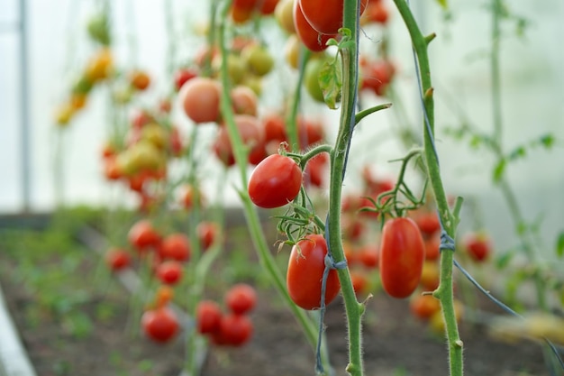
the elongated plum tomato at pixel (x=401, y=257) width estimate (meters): 0.037
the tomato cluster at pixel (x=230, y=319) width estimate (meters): 0.090
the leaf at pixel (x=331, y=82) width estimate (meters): 0.016
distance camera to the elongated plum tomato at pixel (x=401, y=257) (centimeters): 77.2
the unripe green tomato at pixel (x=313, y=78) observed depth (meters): 1.108
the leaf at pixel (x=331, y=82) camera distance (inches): 26.4
